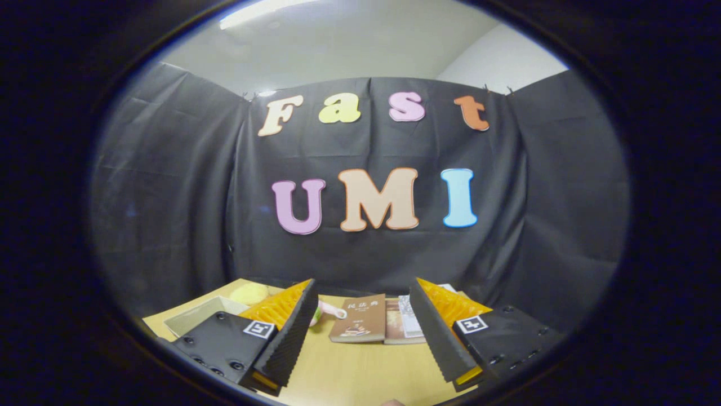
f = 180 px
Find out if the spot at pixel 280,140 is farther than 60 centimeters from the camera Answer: Yes
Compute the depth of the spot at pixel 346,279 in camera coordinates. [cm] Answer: It's roughly 88.9 centimeters from the lens.
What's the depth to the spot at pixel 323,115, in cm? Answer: It's 91.8 centimeters away.
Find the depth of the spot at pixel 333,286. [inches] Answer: 35.2 inches or so.
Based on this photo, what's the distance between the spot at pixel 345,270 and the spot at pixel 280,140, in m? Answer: My estimate is 0.910 meters.
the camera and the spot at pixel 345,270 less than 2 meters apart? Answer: Yes
